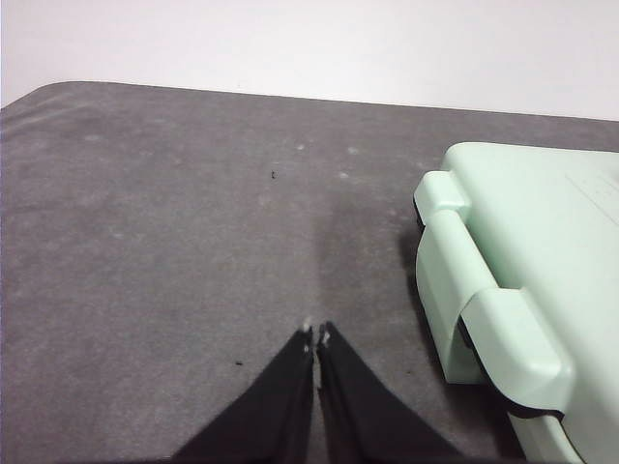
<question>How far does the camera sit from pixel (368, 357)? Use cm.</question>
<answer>Maybe 26.4 cm.</answer>
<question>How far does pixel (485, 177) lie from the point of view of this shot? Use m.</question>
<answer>Depth: 0.285 m.</answer>
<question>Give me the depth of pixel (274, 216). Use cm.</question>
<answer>I'd estimate 38.7 cm.</answer>
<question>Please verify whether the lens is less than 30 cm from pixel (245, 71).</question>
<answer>no</answer>
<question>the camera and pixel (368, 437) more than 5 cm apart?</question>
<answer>yes</answer>
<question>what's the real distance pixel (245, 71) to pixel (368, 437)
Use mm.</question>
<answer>660 mm</answer>
